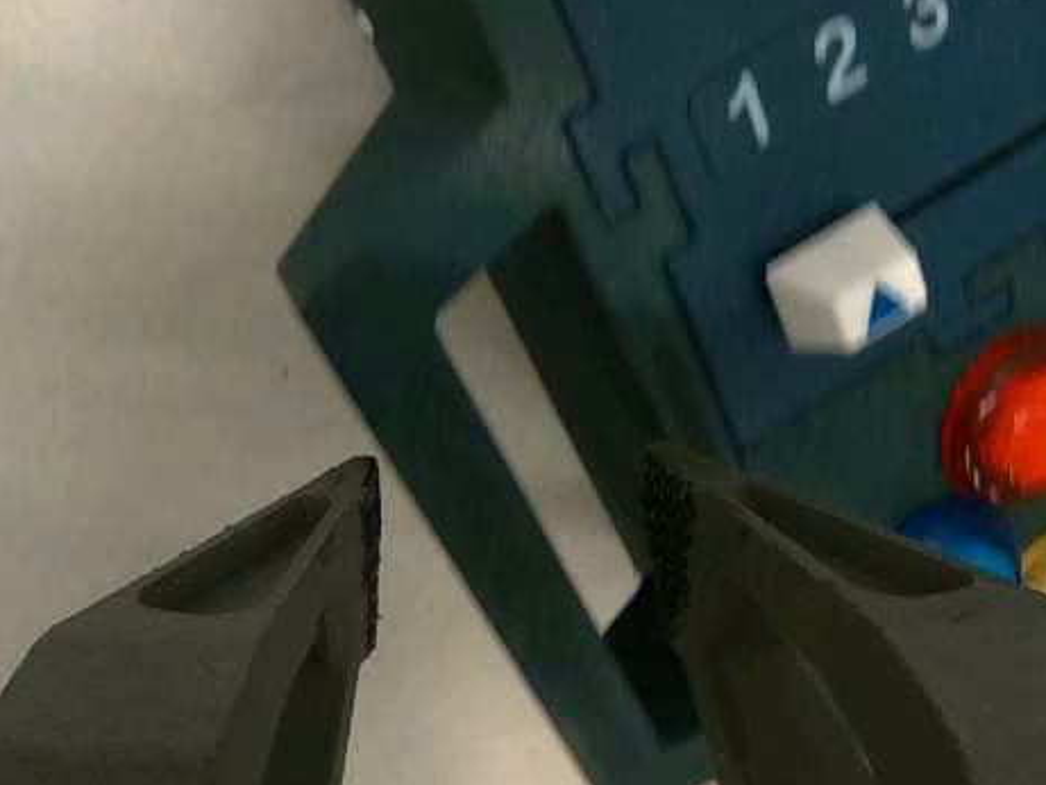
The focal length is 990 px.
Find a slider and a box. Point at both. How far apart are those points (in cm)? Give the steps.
Slider: at (849, 280), depth ≈ 13.4 cm
Box: at (534, 71), depth ≈ 12.4 cm
Difference across the image ≈ 5.1 cm
Depth difference = 13.4 − 12.4 = 1.0 cm
Total distance = √(difference across the image² + depth difference²) = √(5.1² + 1.0²) = 5.2 cm
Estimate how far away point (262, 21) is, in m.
0.193
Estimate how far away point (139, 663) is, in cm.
7.8
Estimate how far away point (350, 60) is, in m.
0.201
